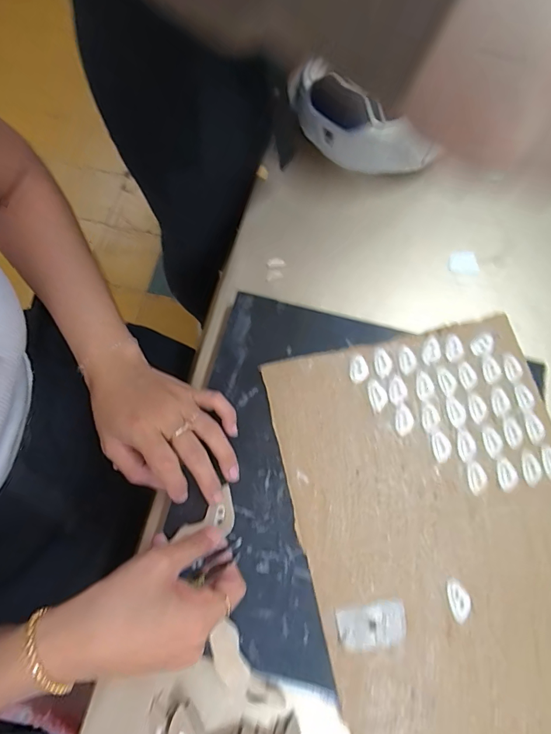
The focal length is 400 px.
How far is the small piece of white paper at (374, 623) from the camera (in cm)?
30.6
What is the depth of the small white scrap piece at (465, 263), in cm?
44.4
